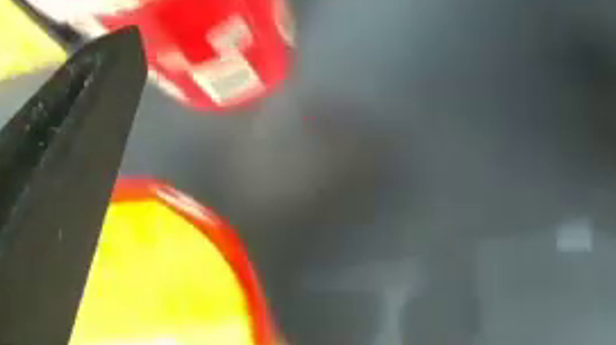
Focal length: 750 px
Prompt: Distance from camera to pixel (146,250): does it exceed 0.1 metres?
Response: yes

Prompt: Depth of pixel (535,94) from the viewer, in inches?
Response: Looks like 11.9 inches.

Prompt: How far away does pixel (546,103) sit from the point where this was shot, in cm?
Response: Around 29.9 centimetres.

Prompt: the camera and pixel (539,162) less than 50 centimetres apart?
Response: yes

